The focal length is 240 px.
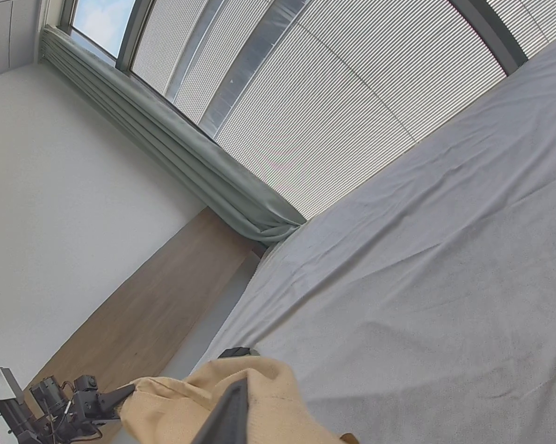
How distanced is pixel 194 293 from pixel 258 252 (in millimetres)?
526

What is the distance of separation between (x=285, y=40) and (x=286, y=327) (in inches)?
47.00

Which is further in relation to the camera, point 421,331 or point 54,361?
point 54,361

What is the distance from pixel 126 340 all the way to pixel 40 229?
2.273 feet

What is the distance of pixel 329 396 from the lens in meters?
0.338

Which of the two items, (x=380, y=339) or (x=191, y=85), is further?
(x=191, y=85)

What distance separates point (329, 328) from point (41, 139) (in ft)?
5.913

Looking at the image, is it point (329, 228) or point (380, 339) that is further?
point (329, 228)

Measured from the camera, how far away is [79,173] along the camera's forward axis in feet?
3.662

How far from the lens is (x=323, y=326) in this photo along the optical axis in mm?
509

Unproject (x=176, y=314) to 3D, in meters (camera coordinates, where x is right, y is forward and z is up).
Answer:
(-0.470, 1.012, -0.426)

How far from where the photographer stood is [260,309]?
2.828ft

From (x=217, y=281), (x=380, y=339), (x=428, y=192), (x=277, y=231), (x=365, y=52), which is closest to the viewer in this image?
(x=380, y=339)

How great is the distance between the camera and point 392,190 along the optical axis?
0.794 metres

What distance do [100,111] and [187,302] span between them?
4.926 ft

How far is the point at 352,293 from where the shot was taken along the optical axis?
52.5 centimetres

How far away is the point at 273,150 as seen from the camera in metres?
1.312

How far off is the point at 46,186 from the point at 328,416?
154.9 cm

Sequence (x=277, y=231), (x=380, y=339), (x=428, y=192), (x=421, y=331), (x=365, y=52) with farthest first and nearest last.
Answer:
(x=277, y=231)
(x=365, y=52)
(x=428, y=192)
(x=380, y=339)
(x=421, y=331)

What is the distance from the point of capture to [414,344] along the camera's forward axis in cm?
30.3

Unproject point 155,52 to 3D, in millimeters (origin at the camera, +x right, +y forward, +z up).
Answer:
(-709, 1219, 1059)

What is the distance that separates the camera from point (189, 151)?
4.376ft

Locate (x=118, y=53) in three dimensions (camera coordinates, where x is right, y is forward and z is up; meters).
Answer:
(-1.051, 1.294, 1.207)
